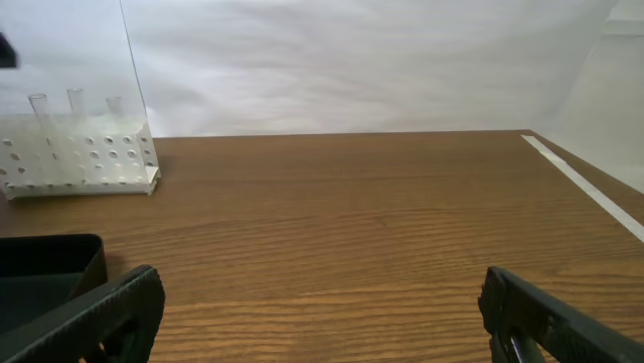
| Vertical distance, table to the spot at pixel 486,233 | 0 cm |
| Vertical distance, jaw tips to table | 18 cm |
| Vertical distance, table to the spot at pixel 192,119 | 3 cm |
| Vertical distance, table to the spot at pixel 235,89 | 9 cm |
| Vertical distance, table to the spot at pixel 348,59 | 14 cm |
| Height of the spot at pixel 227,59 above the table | 14 cm |
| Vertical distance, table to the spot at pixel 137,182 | 2 cm |
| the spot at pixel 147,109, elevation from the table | 5 cm |
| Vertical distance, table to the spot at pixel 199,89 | 9 cm |
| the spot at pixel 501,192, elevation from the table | 0 cm |
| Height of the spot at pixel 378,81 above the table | 10 cm |
